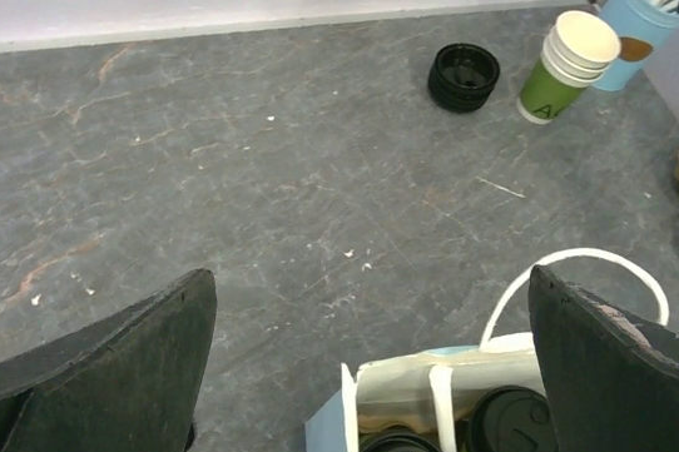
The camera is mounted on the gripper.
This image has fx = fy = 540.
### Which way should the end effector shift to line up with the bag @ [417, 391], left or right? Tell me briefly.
Relative to the end effector, the bag @ [417, 391] falls on the right.

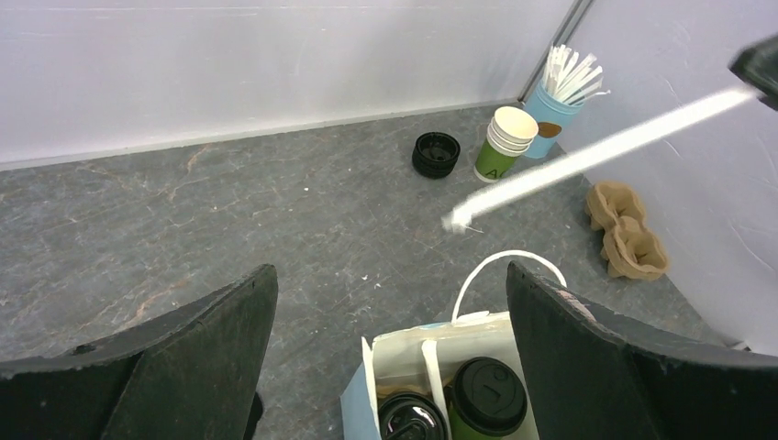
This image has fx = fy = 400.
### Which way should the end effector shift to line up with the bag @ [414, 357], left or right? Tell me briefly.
Relative to the end effector, the bag @ [414, 357] falls on the right.

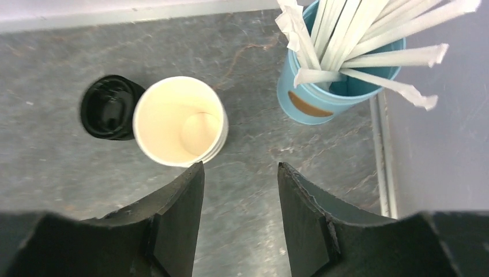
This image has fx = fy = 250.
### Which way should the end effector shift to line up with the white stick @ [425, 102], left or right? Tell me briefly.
Relative to the end effector, the white stick @ [425, 102] falls on the right.

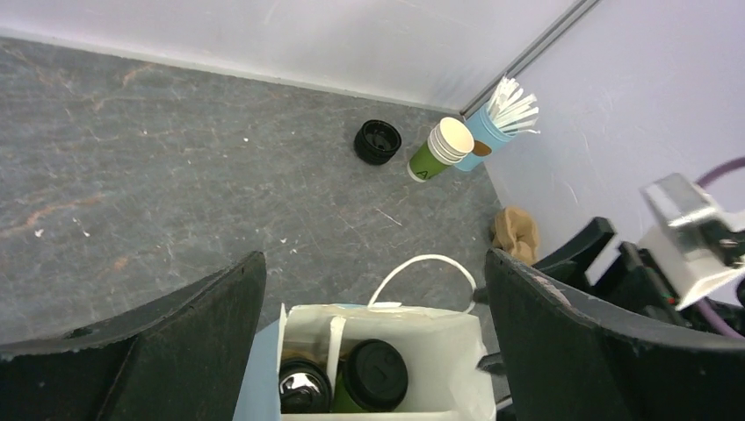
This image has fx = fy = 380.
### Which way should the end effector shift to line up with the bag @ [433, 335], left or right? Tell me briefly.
Relative to the end effector, the bag @ [433, 335] falls on the right.

